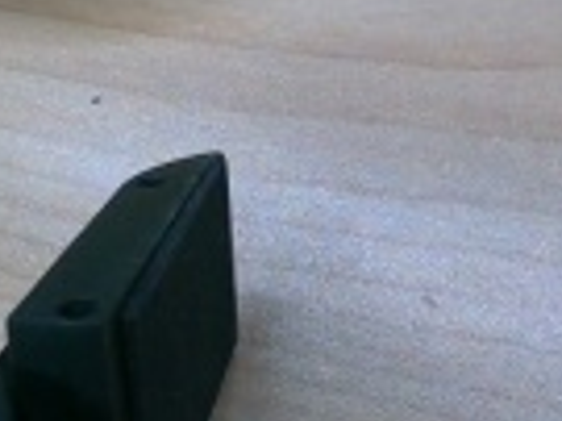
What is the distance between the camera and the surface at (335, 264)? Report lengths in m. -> 0.113
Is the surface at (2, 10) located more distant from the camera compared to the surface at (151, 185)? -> yes
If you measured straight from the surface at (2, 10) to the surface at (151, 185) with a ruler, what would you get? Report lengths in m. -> 0.063
